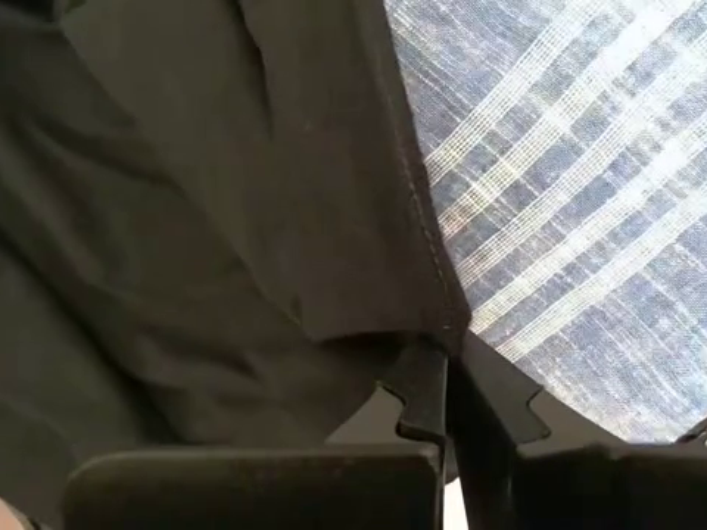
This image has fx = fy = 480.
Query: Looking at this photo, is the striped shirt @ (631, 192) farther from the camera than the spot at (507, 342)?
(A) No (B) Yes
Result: A
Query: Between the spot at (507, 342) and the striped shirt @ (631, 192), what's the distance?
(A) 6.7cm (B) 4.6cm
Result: A
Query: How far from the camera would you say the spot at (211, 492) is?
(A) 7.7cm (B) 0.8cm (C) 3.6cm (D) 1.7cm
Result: C
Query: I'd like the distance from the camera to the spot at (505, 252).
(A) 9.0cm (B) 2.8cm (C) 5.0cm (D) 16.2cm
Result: D
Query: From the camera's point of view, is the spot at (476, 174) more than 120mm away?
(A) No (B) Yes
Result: B
